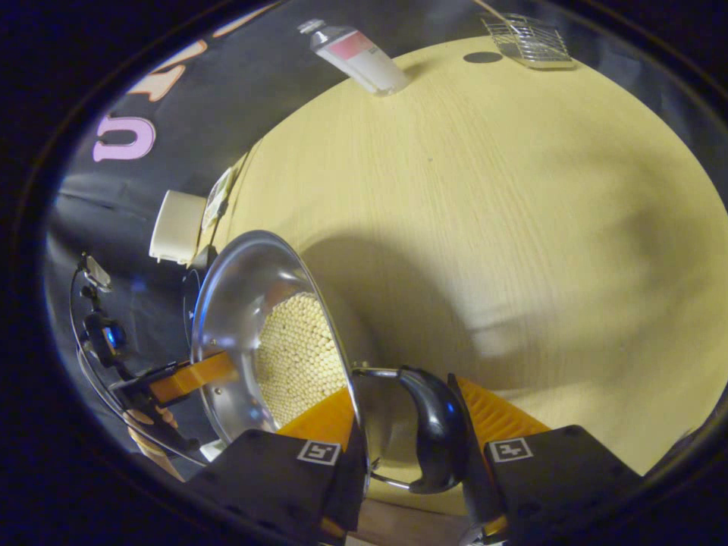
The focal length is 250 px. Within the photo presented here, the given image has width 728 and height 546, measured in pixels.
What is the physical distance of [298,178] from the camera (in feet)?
1.030

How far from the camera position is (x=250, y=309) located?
0.262 m

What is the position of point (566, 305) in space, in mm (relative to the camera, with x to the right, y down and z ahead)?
(124, 23, 111)

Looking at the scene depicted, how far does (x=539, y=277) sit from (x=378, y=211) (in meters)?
0.148

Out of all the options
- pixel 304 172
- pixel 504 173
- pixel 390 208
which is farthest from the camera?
pixel 304 172

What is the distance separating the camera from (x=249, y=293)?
0.250 m

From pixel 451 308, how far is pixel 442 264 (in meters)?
0.037

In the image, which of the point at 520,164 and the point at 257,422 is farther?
the point at 257,422

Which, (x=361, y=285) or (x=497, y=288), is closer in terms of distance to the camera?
(x=497, y=288)

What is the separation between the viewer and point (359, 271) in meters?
0.216

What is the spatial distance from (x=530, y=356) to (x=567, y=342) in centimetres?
2.7

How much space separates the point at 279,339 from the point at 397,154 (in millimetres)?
247

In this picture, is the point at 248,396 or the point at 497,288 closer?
the point at 497,288

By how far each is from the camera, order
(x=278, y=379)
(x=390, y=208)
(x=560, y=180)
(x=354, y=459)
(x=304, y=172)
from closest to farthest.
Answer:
1. (x=354, y=459)
2. (x=560, y=180)
3. (x=390, y=208)
4. (x=278, y=379)
5. (x=304, y=172)

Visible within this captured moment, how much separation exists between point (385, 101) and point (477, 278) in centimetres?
28.0

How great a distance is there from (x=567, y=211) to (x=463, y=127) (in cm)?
12.8

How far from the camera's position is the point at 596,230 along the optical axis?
0.101 m

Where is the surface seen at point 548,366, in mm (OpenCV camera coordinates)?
(114, 69, 111)

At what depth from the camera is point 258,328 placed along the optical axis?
0.880ft

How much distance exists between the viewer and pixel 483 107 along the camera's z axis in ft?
0.526

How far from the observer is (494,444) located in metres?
0.052

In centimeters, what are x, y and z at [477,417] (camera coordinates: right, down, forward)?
(4.5, 7.0, 7.7)

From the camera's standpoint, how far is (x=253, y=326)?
269 millimetres
